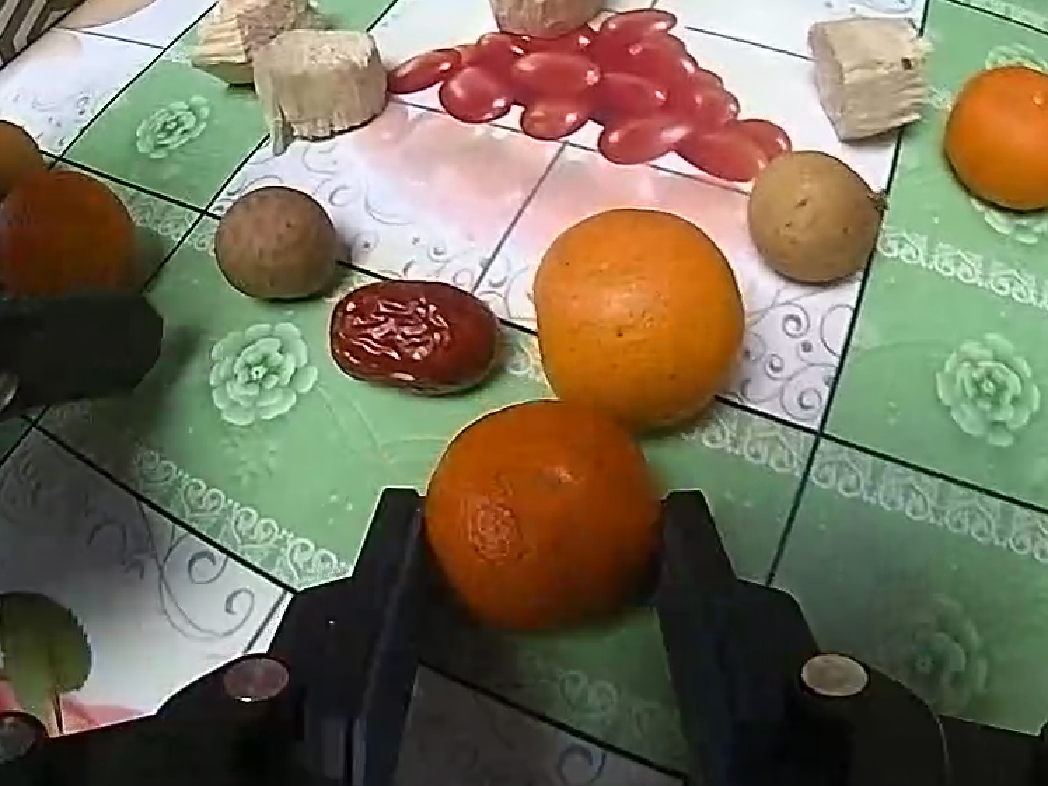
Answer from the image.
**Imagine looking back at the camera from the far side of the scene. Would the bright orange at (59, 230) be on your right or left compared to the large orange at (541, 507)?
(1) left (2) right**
2

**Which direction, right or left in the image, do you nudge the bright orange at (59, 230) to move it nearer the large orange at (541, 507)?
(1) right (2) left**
1

